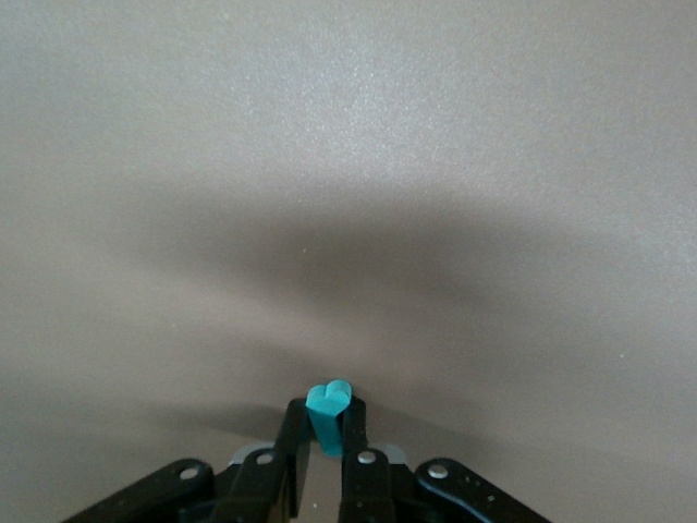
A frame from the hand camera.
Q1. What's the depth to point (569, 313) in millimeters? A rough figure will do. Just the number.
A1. 147

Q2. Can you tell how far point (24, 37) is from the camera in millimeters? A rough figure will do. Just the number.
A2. 133

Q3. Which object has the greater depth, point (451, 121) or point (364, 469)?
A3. point (451, 121)

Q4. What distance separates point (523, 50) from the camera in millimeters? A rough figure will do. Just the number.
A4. 130

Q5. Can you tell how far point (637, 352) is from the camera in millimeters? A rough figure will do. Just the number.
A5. 149

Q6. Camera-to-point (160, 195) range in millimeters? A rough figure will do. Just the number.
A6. 143

